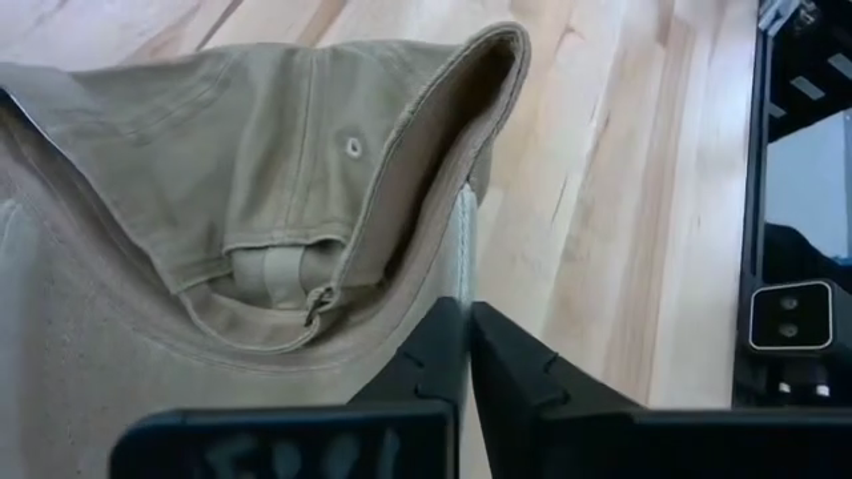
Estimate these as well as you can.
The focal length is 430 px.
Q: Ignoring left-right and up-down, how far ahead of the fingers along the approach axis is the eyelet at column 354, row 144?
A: 10.2cm more.
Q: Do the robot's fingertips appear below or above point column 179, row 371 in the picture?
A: In the picture, the robot's fingertips are above point column 179, row 371.
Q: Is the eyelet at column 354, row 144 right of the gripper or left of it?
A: Left for the eyelet at column 354, row 144.
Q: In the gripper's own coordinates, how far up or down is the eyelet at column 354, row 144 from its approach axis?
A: Move 3.1cm up.
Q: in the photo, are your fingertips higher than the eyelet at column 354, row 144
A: No.
